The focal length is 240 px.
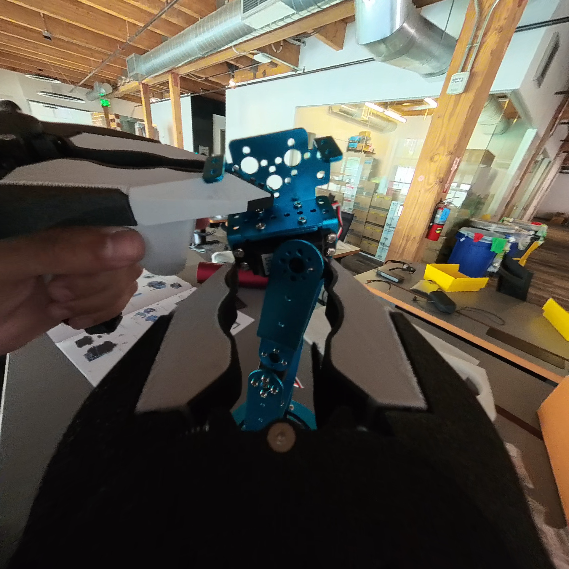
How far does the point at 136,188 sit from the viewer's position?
9.3 cm

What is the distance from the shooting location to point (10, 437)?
284 millimetres

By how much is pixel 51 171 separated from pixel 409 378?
0.15m

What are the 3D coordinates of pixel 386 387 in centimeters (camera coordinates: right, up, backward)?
(2.8, -2.8, -6.5)

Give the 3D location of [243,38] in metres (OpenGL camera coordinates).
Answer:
(-0.547, 3.251, -3.161)

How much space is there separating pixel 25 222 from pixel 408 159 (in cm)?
456.8

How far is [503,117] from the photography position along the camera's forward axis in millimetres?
2941

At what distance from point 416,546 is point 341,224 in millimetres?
2703

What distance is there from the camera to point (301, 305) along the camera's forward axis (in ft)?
0.43

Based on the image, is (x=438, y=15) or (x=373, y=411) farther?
(x=438, y=15)

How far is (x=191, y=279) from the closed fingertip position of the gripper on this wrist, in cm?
58.7

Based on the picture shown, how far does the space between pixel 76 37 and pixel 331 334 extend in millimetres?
7554

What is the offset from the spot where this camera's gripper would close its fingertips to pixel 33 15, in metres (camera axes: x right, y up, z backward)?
(-4.362, 4.667, -3.999)

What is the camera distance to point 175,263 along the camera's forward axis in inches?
5.27

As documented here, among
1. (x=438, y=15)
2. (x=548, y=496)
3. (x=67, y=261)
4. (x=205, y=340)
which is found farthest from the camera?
(x=438, y=15)

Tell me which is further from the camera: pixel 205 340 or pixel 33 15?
pixel 33 15

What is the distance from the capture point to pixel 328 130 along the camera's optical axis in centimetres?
454.3

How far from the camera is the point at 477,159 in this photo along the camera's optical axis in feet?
10.05

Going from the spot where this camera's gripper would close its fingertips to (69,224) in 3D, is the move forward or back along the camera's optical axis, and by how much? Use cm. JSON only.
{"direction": "back", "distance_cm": 6.1}

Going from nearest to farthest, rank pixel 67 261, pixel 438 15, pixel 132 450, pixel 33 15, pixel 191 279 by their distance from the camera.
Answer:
pixel 132 450 < pixel 67 261 < pixel 191 279 < pixel 438 15 < pixel 33 15

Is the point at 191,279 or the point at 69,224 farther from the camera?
the point at 191,279

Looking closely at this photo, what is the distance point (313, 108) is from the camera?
4657 mm

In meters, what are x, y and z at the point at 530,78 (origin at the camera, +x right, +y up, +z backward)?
(2.820, 2.361, -2.739)

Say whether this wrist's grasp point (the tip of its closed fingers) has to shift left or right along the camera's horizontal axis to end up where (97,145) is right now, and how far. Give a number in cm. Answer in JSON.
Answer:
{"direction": "left", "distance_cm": 8.9}

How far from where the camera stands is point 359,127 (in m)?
4.13

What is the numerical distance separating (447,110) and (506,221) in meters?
3.67

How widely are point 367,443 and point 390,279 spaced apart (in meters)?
1.60
